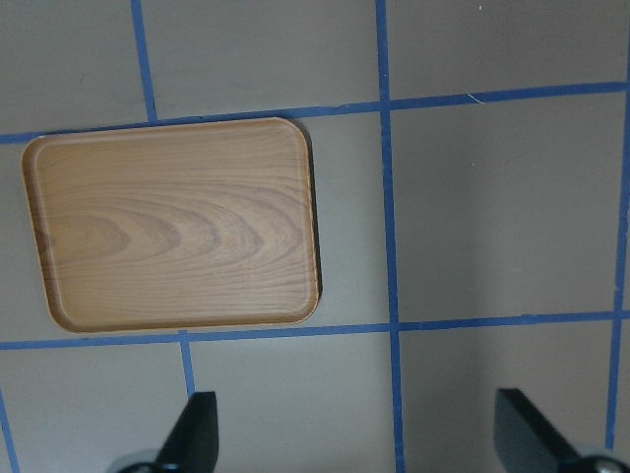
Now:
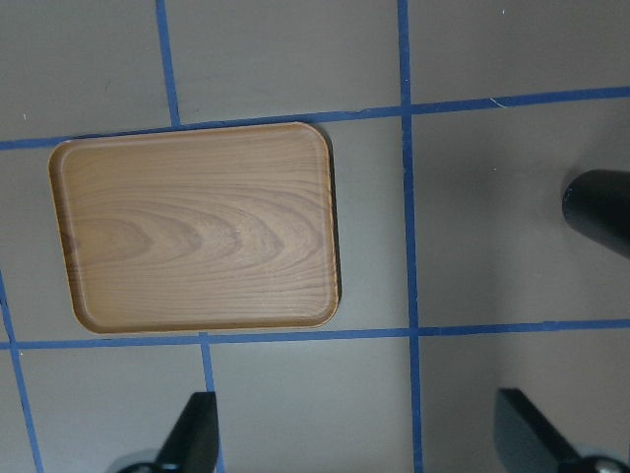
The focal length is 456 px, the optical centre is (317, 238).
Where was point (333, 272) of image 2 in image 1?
[313, 268]
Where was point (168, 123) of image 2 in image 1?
[145, 118]
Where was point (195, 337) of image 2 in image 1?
[174, 335]
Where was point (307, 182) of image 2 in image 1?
[286, 178]
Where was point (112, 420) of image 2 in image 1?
[91, 420]
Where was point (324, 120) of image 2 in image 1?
[303, 116]
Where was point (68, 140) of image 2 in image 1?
[42, 136]
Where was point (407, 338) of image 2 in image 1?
[387, 333]
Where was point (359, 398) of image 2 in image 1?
[341, 394]
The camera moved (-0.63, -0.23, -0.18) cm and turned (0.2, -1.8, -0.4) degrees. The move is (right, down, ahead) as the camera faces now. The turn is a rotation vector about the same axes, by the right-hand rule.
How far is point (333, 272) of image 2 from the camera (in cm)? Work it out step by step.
Match in image 1: (313, 268)
Lens distortion: small
Corrected for the turn = (313, 268) rotated by (-0.2, 1.8, 0.4) degrees = (327, 270)
Parallax in x = 327 − 333 = -6 px, too small to triangulate
Depth by eye ≈ 50.6 cm
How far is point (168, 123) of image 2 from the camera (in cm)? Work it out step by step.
Match in image 1: (145, 118)
Lens distortion: small
Corrected for the turn = (145, 118) rotated by (-0.2, 1.8, 0.4) degrees = (162, 120)
Parallax in x = 162 − 168 = -6 px, too small to triangulate
Depth by eye ≈ 49.2 cm
